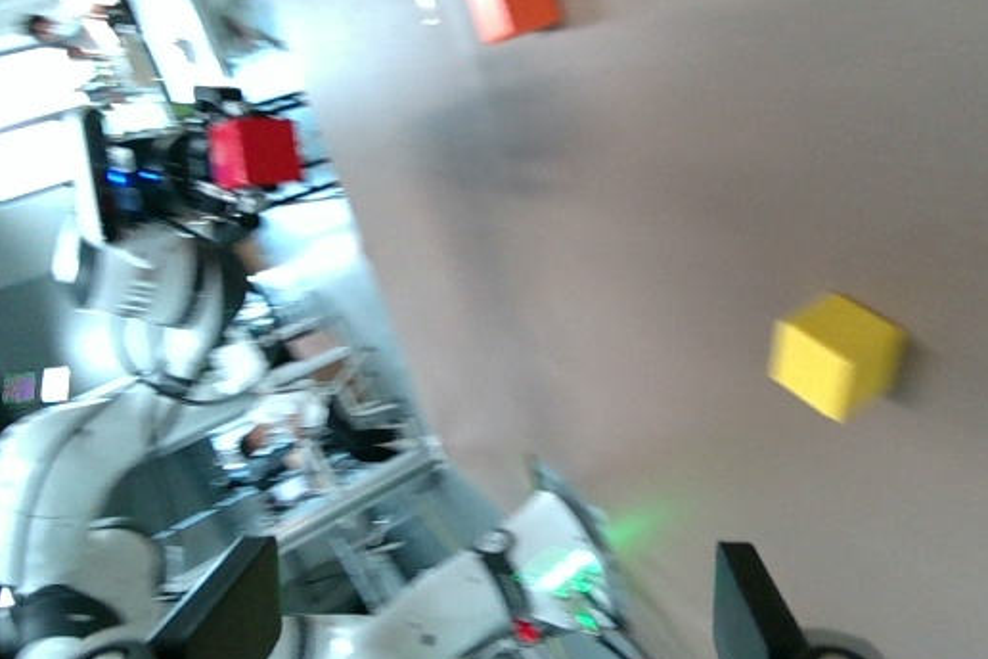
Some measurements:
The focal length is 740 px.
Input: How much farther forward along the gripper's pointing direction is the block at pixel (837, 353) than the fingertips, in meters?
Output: 0.259 meters in the pointing direction.
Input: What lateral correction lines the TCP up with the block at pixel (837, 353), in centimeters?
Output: About 17.6 centimeters right.
